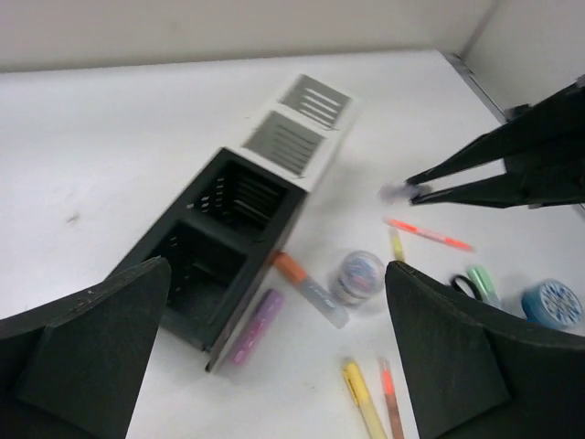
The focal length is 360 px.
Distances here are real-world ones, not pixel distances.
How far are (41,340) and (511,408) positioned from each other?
0.094 m

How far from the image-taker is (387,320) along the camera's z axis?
1.525ft

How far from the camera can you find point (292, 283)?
1.522 feet

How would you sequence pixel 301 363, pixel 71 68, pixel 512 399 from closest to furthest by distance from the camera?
pixel 512 399 < pixel 301 363 < pixel 71 68

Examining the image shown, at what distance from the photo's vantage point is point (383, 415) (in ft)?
1.327

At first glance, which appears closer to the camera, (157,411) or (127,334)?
(127,334)

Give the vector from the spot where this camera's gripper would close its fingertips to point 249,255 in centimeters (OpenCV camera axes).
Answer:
(-3.0, 1.1, 18.1)

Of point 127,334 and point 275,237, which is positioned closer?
point 127,334

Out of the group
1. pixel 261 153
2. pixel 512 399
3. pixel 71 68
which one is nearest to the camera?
pixel 512 399

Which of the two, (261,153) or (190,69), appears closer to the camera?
(261,153)

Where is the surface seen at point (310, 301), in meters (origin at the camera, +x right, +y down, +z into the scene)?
(0.027, 0.097, 0.455)

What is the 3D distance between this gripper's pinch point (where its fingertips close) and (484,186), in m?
0.167

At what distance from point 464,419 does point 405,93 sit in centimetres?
74.6

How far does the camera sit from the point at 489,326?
7.9cm

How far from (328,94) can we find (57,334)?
468mm

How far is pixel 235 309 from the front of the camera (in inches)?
12.25

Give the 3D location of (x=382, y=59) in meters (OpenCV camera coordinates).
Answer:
(0.205, -0.361, 0.776)

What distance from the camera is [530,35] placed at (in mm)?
762

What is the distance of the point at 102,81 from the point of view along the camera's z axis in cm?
57.7

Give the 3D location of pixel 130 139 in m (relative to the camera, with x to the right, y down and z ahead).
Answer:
(-0.237, -0.128, 0.530)

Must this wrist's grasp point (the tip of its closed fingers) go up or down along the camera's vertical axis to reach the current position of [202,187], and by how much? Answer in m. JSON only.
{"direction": "up", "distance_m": 0.054}

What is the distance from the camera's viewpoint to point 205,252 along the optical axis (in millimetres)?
371

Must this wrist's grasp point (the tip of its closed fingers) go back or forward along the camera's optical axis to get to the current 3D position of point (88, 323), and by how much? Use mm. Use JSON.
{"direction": "back", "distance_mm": 59}

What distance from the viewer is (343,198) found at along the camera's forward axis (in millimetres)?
555

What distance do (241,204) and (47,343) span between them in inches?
14.41

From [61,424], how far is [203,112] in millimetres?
562

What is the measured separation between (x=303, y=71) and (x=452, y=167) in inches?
11.57
